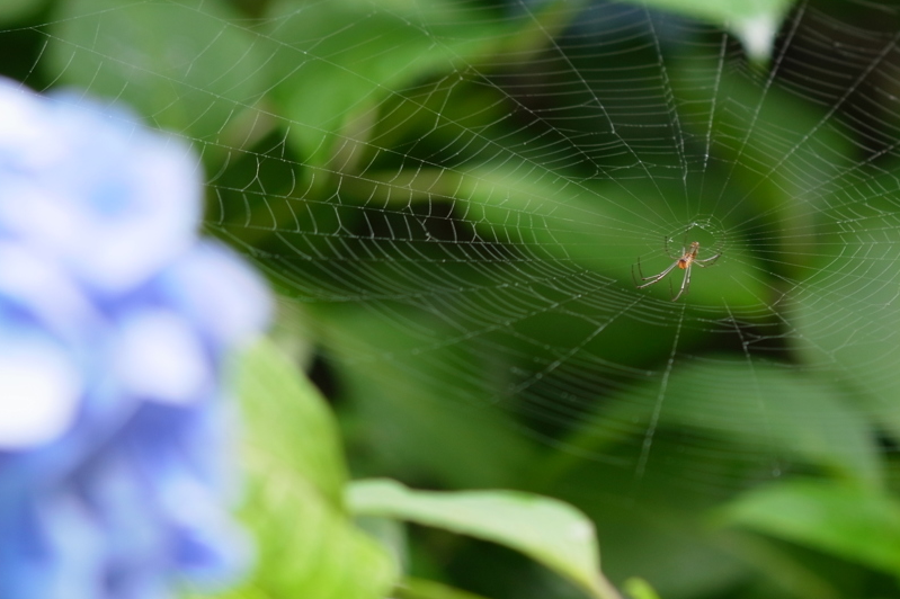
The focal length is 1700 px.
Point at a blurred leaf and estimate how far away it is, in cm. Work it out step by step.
Location: (606, 229)
Edges: (404, 173), (762, 277)
Size in the image = sqrt((762 - 404)^2 + (277 - 173)^2) = 373 px
True size ≈ 12.2 cm
Depth = focal length * true size / size in the image = 1700 * 12.2 / 373 = 55.6 cm
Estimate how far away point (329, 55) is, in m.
0.494
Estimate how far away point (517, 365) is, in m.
0.575
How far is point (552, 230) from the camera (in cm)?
54.4
